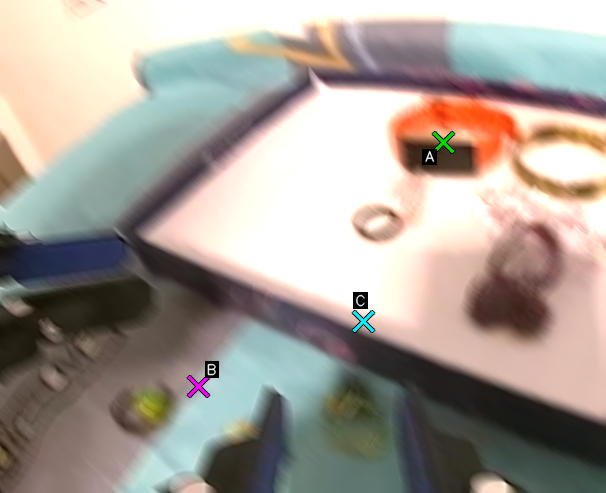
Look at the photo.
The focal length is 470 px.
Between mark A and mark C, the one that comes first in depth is mark C.
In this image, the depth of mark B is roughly 19.0 centimeters.
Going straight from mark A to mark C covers 10.4 centimeters.
